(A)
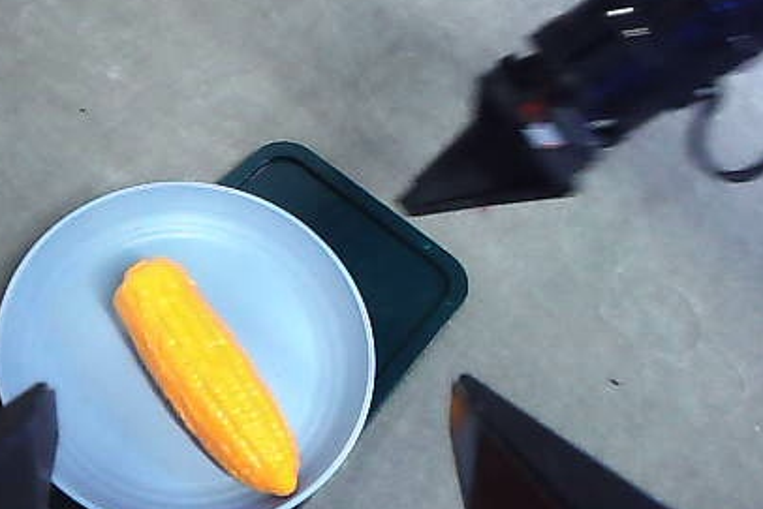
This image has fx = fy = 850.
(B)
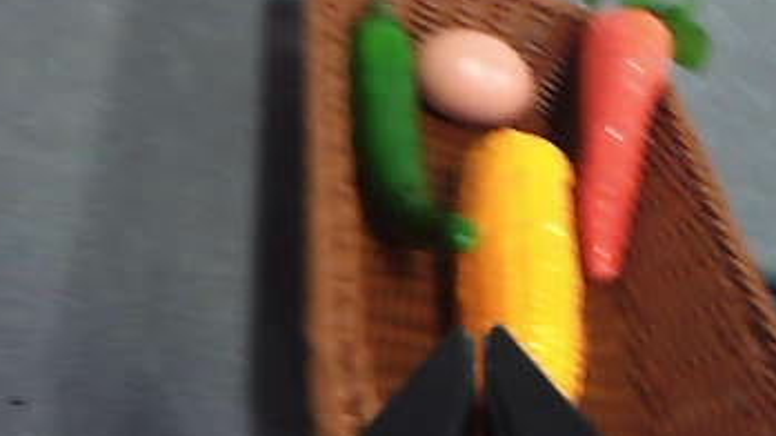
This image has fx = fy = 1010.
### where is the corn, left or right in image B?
Right.

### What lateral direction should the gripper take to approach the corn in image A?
Left.

